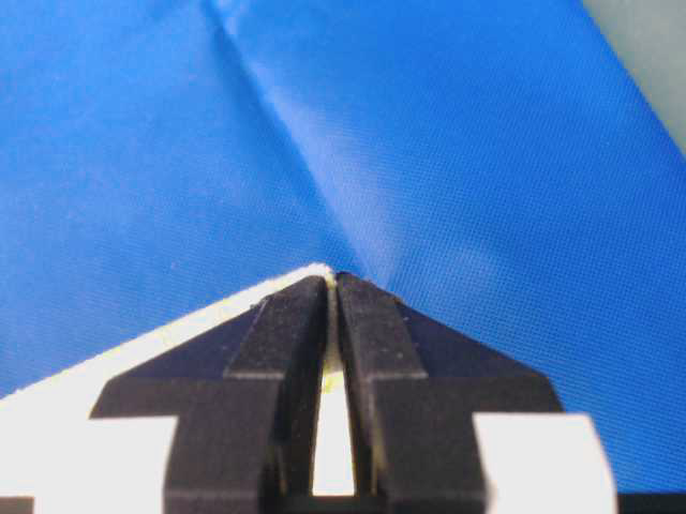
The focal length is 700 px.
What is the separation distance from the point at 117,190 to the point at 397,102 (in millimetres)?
113

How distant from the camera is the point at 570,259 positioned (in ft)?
0.810

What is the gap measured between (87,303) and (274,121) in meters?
0.098

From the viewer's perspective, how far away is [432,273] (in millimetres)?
249

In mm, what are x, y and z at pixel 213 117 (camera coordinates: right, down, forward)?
(-49, -59, 273)

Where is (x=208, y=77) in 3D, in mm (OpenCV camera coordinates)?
(-52, -76, 278)

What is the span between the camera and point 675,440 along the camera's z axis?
22.7 centimetres

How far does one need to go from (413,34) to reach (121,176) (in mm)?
127

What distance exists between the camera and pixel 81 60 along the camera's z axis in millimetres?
284

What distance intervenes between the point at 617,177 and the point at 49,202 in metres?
0.213

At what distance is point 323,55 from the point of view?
10.94 inches

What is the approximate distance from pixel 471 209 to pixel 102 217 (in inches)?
5.43

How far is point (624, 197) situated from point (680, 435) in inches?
3.33

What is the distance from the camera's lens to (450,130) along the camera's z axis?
0.265 meters

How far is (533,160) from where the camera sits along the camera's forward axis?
0.850 feet

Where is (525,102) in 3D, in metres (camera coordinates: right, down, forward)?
(0.071, -0.063, 0.266)

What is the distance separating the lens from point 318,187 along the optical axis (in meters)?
0.261

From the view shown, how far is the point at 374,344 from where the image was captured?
0.100m
